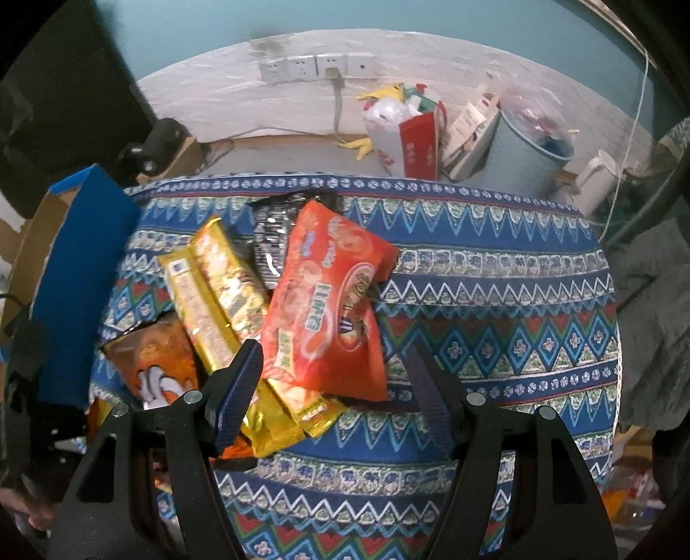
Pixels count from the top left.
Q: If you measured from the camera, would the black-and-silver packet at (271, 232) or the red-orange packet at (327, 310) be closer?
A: The red-orange packet is closer to the camera.
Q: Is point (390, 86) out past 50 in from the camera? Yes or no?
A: No
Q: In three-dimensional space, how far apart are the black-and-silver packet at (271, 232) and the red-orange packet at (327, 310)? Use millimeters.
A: That's roughly 98 mm.
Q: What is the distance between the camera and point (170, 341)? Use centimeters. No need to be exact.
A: Looks like 19 cm.
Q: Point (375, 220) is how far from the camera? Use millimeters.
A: Close to 259 mm.
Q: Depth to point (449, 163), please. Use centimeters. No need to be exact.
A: About 68 cm from the camera.
